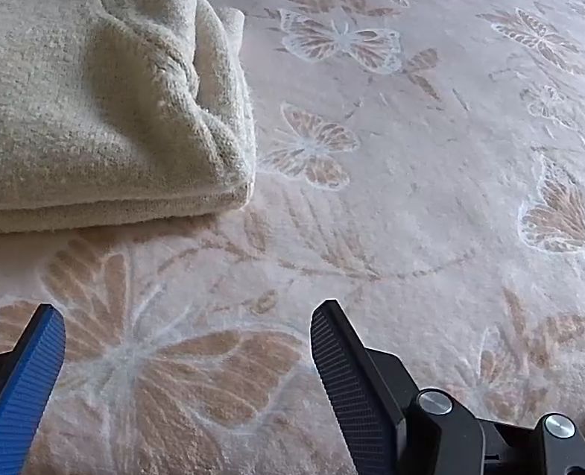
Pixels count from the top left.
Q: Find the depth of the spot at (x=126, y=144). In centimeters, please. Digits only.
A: 22.3
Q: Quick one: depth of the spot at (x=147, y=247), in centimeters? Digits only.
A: 25.4
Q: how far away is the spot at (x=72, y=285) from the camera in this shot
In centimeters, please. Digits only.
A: 23.6
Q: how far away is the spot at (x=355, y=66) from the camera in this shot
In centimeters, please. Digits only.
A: 38.7
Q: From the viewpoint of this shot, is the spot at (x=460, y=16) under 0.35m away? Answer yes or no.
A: no
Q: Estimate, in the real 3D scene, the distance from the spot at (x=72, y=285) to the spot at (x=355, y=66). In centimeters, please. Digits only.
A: 29.3
